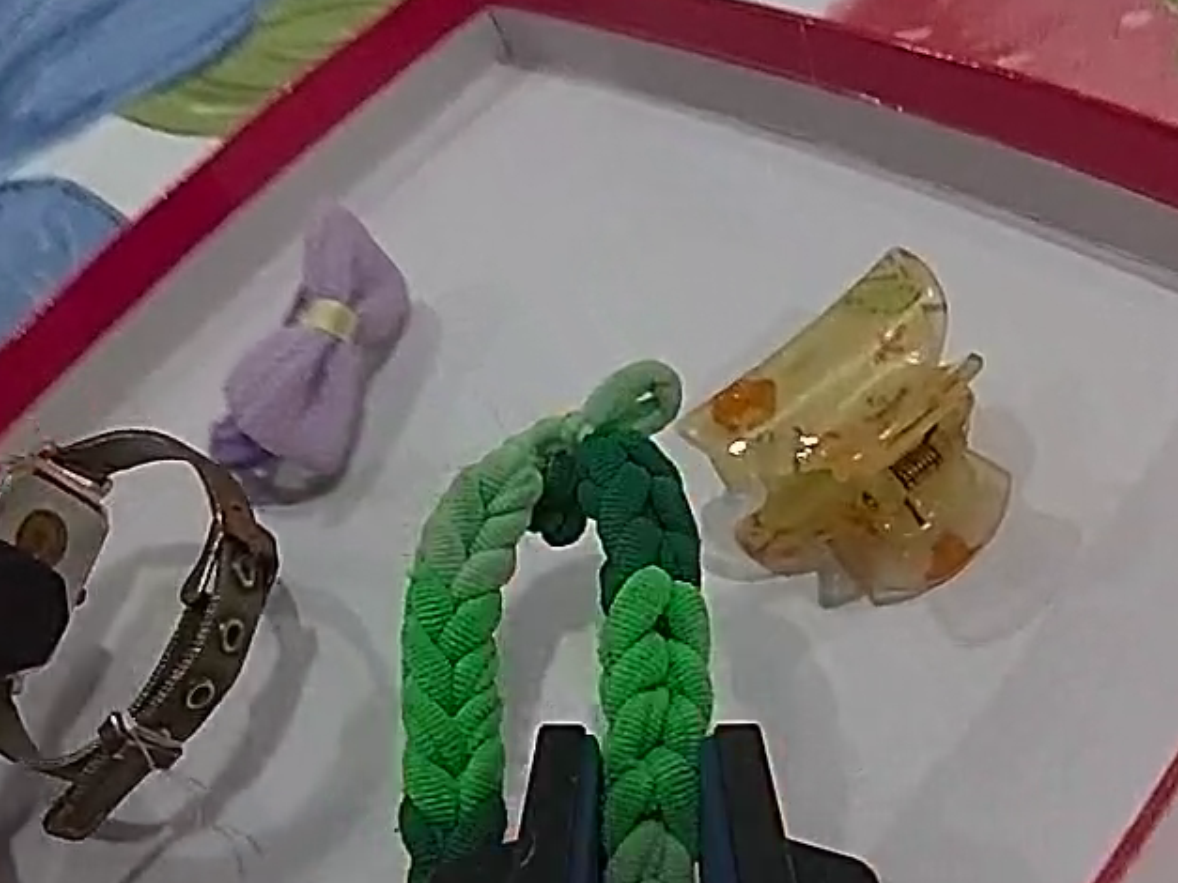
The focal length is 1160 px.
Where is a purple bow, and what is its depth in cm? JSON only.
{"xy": [322, 357], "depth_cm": 19.4}
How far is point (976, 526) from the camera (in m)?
0.15
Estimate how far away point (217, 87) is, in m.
0.26
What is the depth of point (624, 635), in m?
0.13
